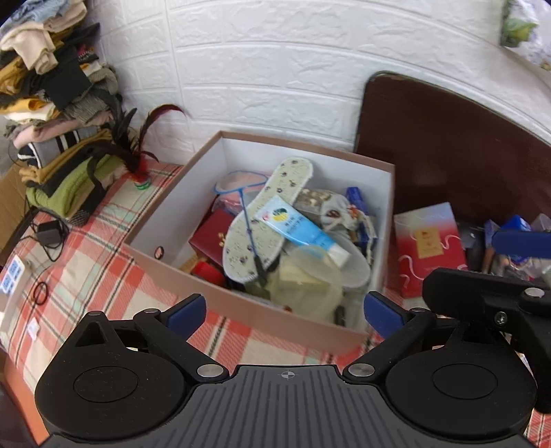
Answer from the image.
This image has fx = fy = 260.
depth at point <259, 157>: 434 mm.
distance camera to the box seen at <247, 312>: 270 mm.
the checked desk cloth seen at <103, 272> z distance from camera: 379 mm.
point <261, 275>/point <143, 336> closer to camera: Point <143, 336>.
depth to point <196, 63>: 343 mm.
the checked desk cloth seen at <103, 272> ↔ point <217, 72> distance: 402 mm.
